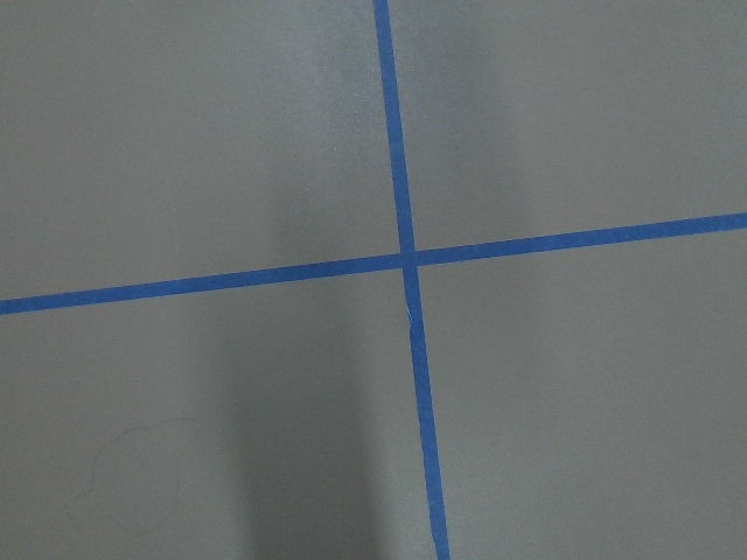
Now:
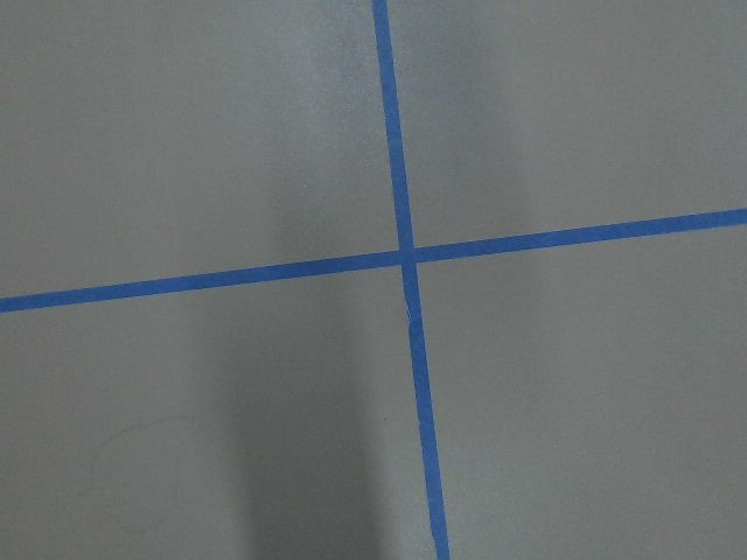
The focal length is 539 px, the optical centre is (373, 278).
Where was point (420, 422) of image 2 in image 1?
[421, 425]
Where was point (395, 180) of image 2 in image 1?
[396, 183]
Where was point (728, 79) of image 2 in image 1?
[729, 83]
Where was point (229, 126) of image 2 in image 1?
[230, 129]
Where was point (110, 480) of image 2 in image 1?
[110, 482]
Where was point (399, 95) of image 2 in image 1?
[401, 98]
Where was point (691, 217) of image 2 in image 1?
[692, 221]
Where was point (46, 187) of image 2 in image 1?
[47, 189]
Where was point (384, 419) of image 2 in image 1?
[385, 422]
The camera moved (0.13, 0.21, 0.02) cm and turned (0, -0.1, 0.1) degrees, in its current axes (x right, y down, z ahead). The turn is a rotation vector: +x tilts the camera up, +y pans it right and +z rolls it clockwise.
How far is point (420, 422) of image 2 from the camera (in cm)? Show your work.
In image 1: (421, 425)
Lens distortion: small
With the camera's turn undone = (421, 425) rotated by (0, 0.1, -0.1) degrees = (422, 425)
Parallax in y = 425 - 422 = 3 px, too small to triangulate
Estimated depth ~ 35.3 cm
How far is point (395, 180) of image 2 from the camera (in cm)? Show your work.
In image 1: (396, 183)
Lens distortion: small
With the camera's turn undone = (396, 183) rotated by (0, 0.1, -0.1) degrees = (397, 183)
Parallax in y = 183 - 180 = 3 px, too small to triangulate
Estimated depth ~ 36.7 cm
